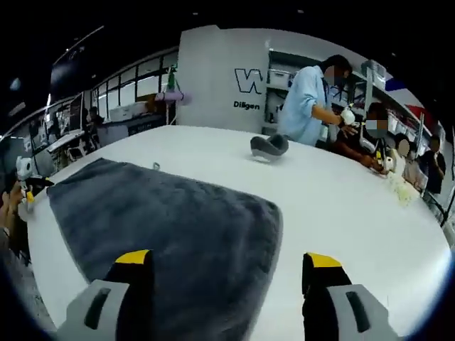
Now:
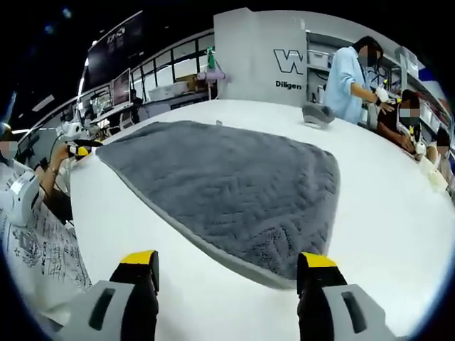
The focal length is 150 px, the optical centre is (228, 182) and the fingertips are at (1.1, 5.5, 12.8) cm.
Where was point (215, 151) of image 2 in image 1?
[141, 211]
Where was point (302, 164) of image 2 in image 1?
[232, 232]
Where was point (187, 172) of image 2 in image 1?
[112, 243]
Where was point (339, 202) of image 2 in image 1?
[275, 274]
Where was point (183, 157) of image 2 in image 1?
[113, 217]
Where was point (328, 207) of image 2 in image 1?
[253, 294]
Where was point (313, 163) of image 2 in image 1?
[247, 228]
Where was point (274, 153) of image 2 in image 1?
[203, 214]
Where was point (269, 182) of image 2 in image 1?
[188, 265]
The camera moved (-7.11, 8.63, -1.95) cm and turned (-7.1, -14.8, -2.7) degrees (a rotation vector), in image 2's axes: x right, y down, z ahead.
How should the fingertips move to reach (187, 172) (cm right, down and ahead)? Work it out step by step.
Match in image 1: (112, 243)
Lens distortion: too large to triangulate
Depth ≈ 24.8 cm
Right of the camera ≈ -7.0 cm
Down from the camera ≈ -1.8 cm
Offset = (right, down, depth) - fingertips = (-7.0, -1.8, 24.8) - (1.1, 5.5, 12.8) = (-8.1, -7.3, 12.0) cm
Between the fingers? no
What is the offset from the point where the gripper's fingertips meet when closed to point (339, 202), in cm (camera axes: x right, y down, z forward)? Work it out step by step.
Match in image 1: (275, 274)
Lens distortion: too large to triangulate
Depth ≈ 18.4 cm
Right of the camera ≈ 17.1 cm
Down from the camera ≈ 3.0 cm
Offset = (right, down, depth) - fingertips = (17.1, 3.0, 18.4) - (1.1, 5.5, 12.8) = (16.0, -2.5, 5.6) cm
Between the fingers? no
